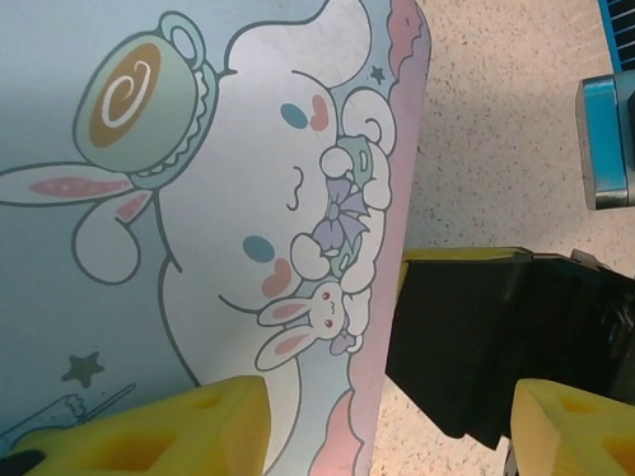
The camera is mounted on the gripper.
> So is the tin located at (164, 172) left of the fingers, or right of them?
left
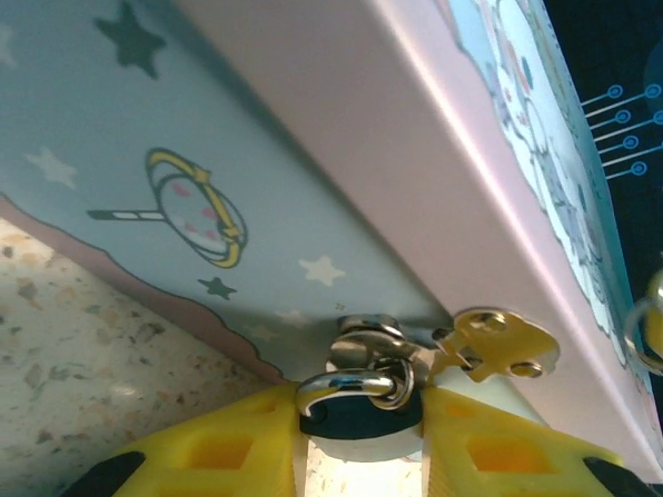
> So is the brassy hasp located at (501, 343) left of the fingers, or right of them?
right
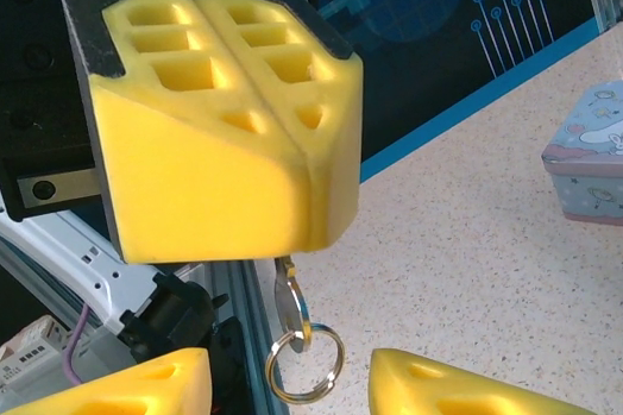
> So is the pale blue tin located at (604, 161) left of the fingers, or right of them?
right
